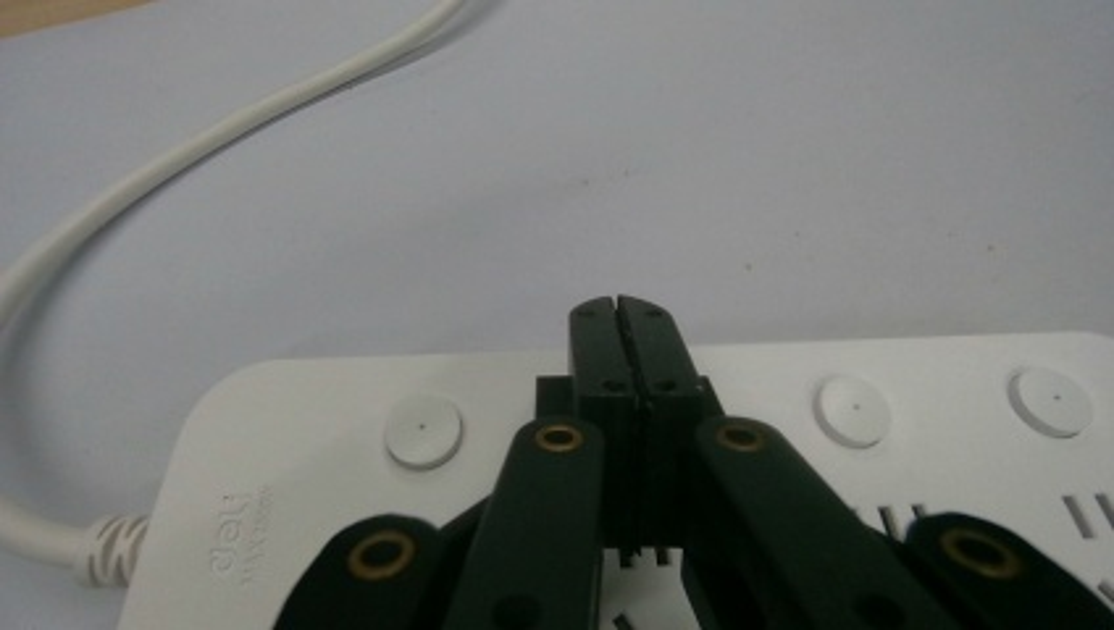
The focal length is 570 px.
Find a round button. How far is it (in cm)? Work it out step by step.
Position in the image: (424, 431)
Opposite edges: (384, 431), (463, 431)
Span in pixels = 463 - 384 = 79 px
Physical span ≈ 1.4 cm
Depth = focal length * physical span / span in pixels = 570 * 1.4 / 79 = 10.1 cm
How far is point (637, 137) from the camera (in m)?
0.198
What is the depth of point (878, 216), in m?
0.182
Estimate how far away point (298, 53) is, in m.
0.216
